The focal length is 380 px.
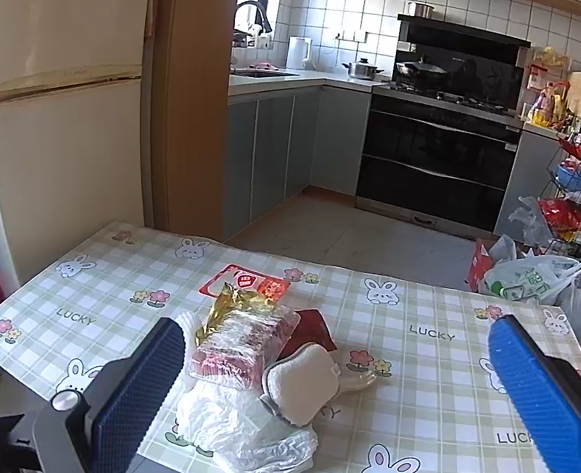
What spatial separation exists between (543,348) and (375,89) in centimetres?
178.9

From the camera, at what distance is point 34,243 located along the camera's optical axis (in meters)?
0.783

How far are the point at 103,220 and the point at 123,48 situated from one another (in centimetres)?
46.6

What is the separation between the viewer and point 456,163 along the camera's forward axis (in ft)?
6.636

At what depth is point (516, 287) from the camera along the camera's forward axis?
4.105 feet

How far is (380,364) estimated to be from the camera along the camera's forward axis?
24.32 inches

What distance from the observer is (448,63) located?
2157 mm

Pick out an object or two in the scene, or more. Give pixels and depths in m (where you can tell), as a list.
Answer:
- tall cream two-door fridge [66, 67]: 0.714 m
- flat red-and-white wrapper [251, 283]
- crumpled clear plastic bag [245, 431]

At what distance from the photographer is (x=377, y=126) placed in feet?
7.048

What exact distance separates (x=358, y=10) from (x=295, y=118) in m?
1.171

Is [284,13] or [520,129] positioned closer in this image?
[520,129]

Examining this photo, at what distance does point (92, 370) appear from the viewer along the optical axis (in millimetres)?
539

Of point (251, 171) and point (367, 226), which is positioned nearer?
point (251, 171)

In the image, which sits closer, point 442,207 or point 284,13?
point 442,207

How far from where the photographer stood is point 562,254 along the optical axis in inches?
53.59

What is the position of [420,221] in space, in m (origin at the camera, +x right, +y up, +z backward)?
(0.809, 0.087, -2.267)

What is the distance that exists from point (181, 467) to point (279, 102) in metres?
1.674

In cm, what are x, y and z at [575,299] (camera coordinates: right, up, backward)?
(107.9, -26.1, -114.2)
